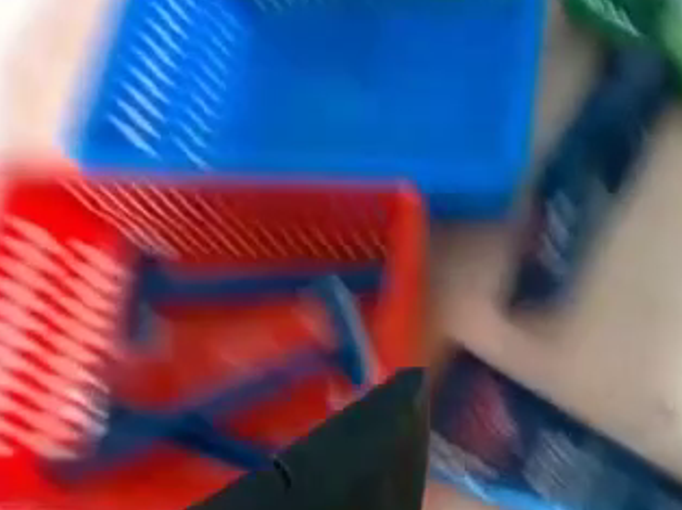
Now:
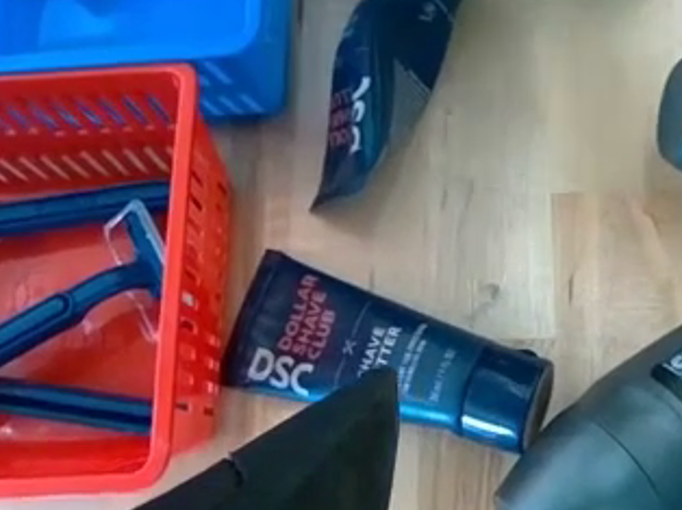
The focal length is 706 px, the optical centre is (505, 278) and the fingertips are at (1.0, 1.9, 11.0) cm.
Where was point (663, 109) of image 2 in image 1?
out of view
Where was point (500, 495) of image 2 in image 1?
out of view
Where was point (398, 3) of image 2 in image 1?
[605, 128]
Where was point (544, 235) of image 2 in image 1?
out of view
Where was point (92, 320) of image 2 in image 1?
[294, 390]
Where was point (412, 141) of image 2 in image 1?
[597, 252]
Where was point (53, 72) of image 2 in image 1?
[308, 183]
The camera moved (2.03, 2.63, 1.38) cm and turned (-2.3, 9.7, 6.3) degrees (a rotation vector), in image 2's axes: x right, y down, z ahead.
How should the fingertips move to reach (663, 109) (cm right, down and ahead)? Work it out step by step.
In image 1: out of view, so can't triangulate
Depth by eye ≈ 21.1 cm
Right of the camera = (x − centre x) × depth / focal length = (663 − 505) × 21.1 / 706 = 4.7 cm
Down from the camera = (y − centre y) × depth / focal length = (109 − 278) × 21.1 / 706 = -5.1 cm
From the fingertips = (right, down, depth) − fingertips = (4.7, -5.1, 21.1) − (1.0, 1.9, 11.0) = (3.7, -7.0, 10.1) cm
Is that point where the fingertips would close? no
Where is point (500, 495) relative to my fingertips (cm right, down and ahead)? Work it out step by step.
In image 1: out of view, so can't triangulate
Depth by eye ≈ 18.1 cm
Right of the camera = (x − centre x) × depth / focal length = (500 − 505) × 18.1 / 706 = -0.1 cm
Down from the camera = (y − centre y) × depth / focal length = (495 − 278) × 18.1 / 706 = 5.6 cm
From the fingertips = (right, down, depth) − fingertips = (-0.1, 5.6, 18.1) − (1.0, 1.9, 11.0) = (-1.1, 3.7, 7.1) cm
Is that point where the fingertips would close? no
